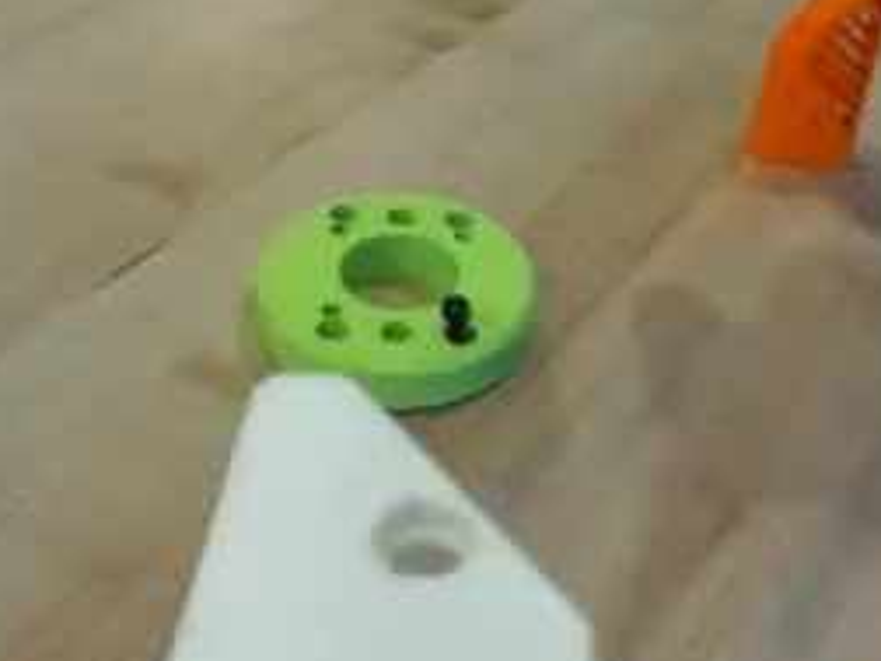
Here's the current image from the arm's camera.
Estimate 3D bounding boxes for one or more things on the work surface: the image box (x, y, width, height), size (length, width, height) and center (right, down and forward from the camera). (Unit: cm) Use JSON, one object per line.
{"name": "green plastic disc", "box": [255, 196, 280, 217], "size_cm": [8.4, 8.4, 2.7], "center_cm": [-1.4, -1.0, 41.1]}

